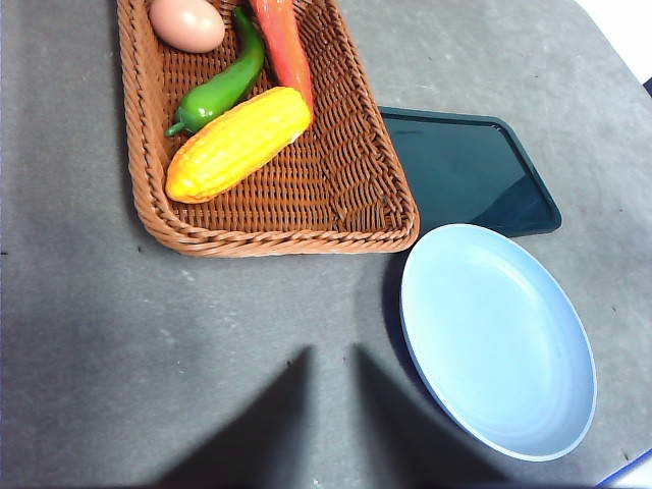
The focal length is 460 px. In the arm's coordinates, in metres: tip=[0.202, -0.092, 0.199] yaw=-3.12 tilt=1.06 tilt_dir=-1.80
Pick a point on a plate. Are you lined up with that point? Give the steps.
Plate: pixel (499, 346)
Going straight down, the gripper lands at: (203, 483)
Offset right in the image ≈ 0.238 m
Offset up in the image ≈ 0.125 m
Image right, in the arm's axes = (cos(yaw), sin(yaw)) = (cos(-3.12), sin(-3.12)) = (-1.000, -0.022)
Image up, in the arm's axes = (-sin(yaw), cos(yaw)) = (0.022, -1.000)
Move = offset right * image right + offset up * image up = 0.238 * (-1.000, -0.022) + 0.125 * (0.022, -1.000) = (-0.235, -0.130) m
Target = tip + move = (0.202, -0.092) + (-0.235, -0.130) = (-0.033, -0.222) m
Length of the move = sqrt((-0.235)^2 + (-0.130)^2) = 0.269 m
Lined up (within 0.02 m)? 0.269 >= 0.02, so no
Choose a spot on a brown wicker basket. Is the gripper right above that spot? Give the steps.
Brown wicker basket: pixel (333, 194)
Going straight down, the gripper lands at: (203, 483)
Offset right in the image ≈ 0.067 m
Offset up in the image ≈ 0.223 m
Image right, in the arm's axes = (cos(yaw), sin(yaw)) = (cos(-3.12), sin(-3.12)) = (-1.000, -0.022)
Image up, in the arm's axes = (-sin(yaw), cos(yaw)) = (0.022, -1.000)
Move = offset right * image right + offset up * image up = 0.067 * (-1.000, -0.022) + 0.223 * (0.022, -1.000) = (-0.062, -0.224) m
Target = tip + move = (0.202, -0.092) + (-0.062, -0.224) = (0.140, -0.316) m
Length of the move = sqrt((-0.062)^2 + (-0.224)^2) = 0.232 m
Lined up (within 0.02 m)? 0.232 >= 0.02, so no
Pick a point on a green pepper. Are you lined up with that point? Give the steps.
Green pepper: pixel (214, 97)
Going straight down, the gripper lands at: (203, 483)
Offset right in the image ≈ -0.046 m (measured parallel to the ground, though from here the point appears right of the landing spot)
Offset up in the image ≈ 0.249 m
Image right, in the arm's axes = (cos(yaw), sin(yaw)) = (cos(-3.12), sin(-3.12)) = (-1.000, -0.022)
Image up, in the arm's axes = (-sin(yaw), cos(yaw)) = (0.022, -1.000)
Move = offset right * image right + offset up * image up = -0.046 * (-1.000, -0.022) + 0.249 * (0.022, -1.000) = (0.051, -0.248) m
Target = tip + move = (0.202, -0.092) + (0.051, -0.248) = (0.253, -0.340) m
Length of the move = sqrt(0.051^2 + (-0.248)^2) = 0.253 m
Lined up (within 0.02 m)? 0.253 >= 0.02, so no
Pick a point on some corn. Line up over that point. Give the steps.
Corn: pixel (234, 145)
Going straight down, the gripper lands at: (203, 483)
Offset right in the image ≈ -0.026 m (measured parallel to the ground, though from here the point appears right of the landing spot)
Offset up in the image ≈ 0.196 m
Image right, in the arm's axes = (cos(yaw), sin(yaw)) = (cos(-3.12), sin(-3.12)) = (-1.000, -0.022)
Image up, in the arm's axes = (-sin(yaw), cos(yaw)) = (0.022, -1.000)
Move = offset right * image right + offset up * image up = -0.026 * (-1.000, -0.022) + 0.196 * (0.022, -1.000) = (0.030, -0.195) m
Target = tip + move = (0.202, -0.092) + (0.030, -0.195) = (0.232, -0.287) m
Length of the move = sqrt(0.030^2 + (-0.195)^2) = 0.197 m
Lined up already (within 0.02 m)? 0.197 >= 0.02, so no
